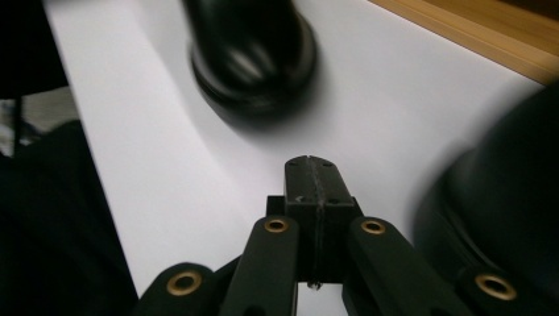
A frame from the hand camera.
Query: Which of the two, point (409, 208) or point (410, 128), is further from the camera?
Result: Point (410, 128).
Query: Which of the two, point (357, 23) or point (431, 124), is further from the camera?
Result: Point (357, 23).
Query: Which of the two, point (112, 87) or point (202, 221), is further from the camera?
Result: Point (112, 87).
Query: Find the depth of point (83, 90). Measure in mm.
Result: 246 millimetres.
